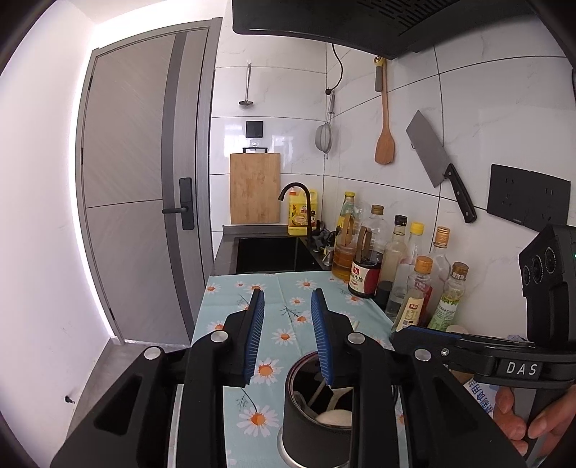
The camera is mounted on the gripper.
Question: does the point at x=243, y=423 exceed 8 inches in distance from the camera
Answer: Yes.

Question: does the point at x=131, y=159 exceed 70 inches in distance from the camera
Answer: No.

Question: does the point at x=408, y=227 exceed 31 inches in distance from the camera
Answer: No.

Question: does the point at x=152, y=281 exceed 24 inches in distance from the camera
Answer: Yes.

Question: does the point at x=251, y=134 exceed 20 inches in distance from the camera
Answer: Yes.

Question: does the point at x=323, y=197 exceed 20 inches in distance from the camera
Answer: Yes.

